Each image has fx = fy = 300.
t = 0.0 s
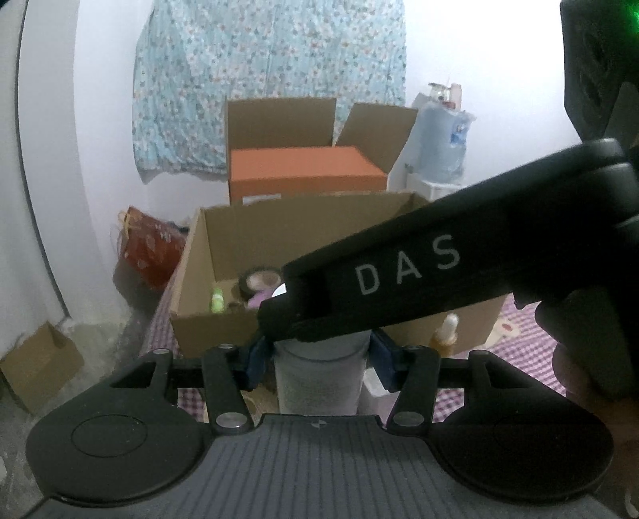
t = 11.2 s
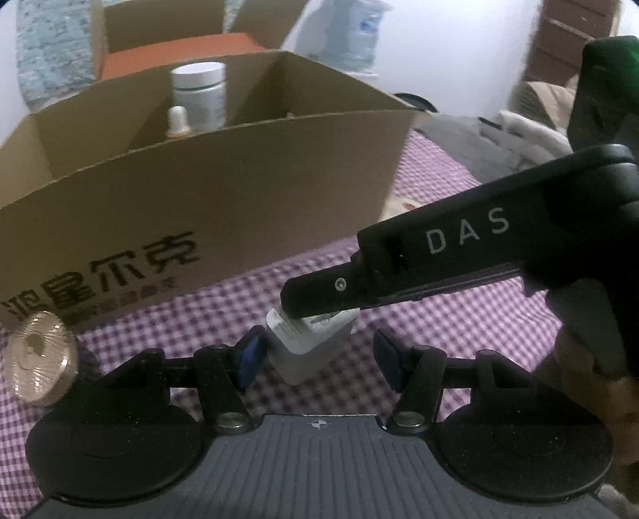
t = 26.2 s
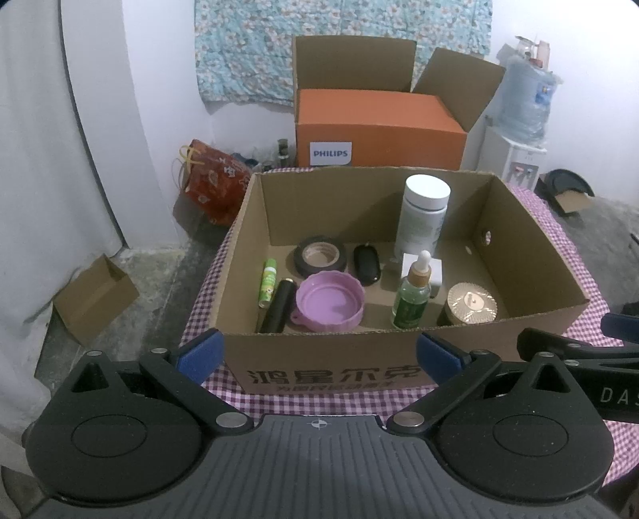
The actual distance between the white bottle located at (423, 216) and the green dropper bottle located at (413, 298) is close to 9.7 cm.
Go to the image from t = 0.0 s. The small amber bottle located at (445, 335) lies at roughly 20.4 cm from the camera.
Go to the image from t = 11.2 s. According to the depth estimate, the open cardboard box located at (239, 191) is 15.3 cm from the camera.
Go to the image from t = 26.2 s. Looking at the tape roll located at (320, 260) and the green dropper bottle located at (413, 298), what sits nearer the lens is the green dropper bottle.
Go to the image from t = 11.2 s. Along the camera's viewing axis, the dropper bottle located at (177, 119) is 16.9 cm out.
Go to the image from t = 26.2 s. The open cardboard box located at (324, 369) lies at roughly 21.4 cm from the camera.
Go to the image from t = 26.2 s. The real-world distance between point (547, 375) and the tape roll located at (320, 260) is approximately 30.5 cm.
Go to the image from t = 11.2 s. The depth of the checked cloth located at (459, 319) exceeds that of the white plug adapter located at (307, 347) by 8.3 cm.
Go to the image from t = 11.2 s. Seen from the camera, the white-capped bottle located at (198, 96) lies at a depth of 22.9 cm.
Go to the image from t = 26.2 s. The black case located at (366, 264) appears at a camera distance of 34.9 cm.
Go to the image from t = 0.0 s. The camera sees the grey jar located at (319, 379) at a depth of 11.7 cm.
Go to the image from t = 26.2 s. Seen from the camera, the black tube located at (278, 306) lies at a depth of 30.0 cm.
